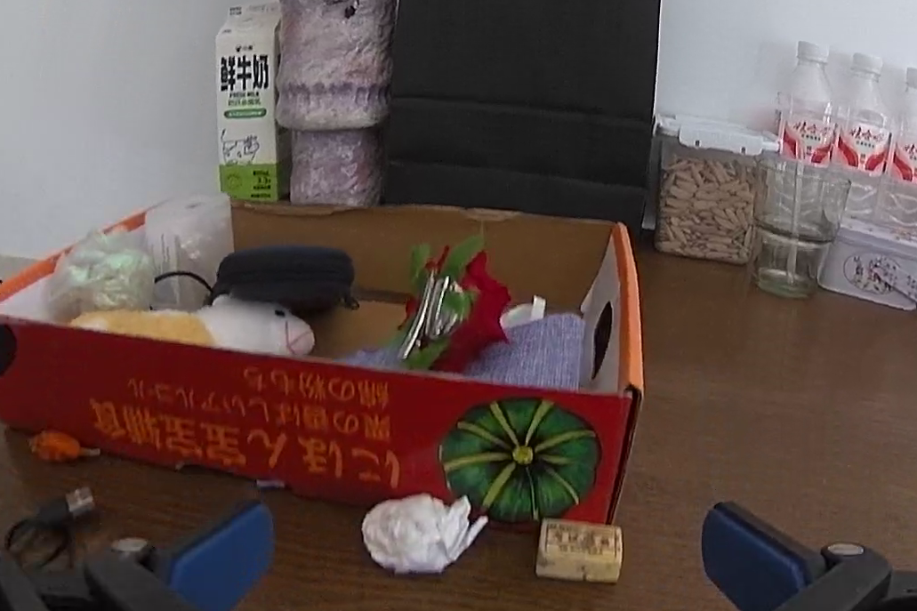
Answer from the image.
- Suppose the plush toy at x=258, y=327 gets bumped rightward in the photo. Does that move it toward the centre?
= yes
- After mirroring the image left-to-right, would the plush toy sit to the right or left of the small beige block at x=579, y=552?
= right
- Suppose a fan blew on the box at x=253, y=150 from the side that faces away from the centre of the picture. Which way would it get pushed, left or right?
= right
